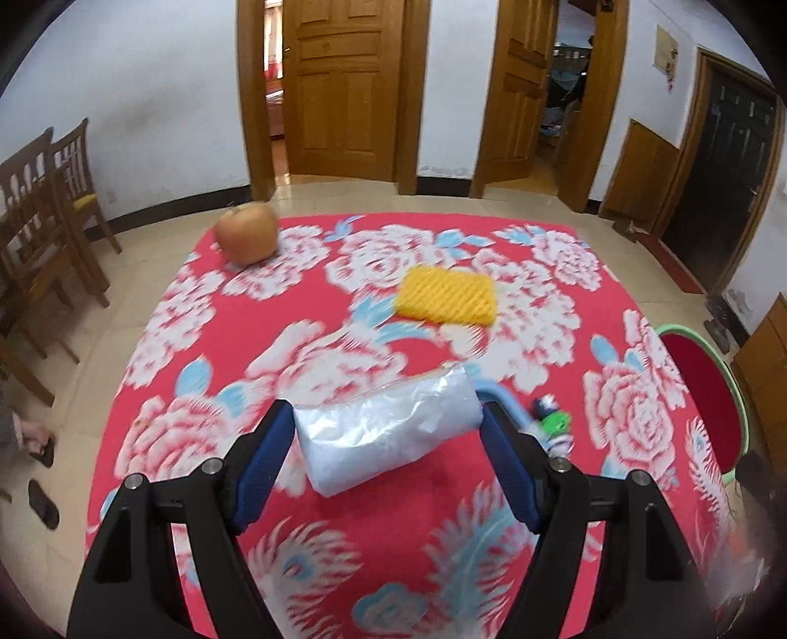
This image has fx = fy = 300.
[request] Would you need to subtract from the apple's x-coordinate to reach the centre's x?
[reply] no
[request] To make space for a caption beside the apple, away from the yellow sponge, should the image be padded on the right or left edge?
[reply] left
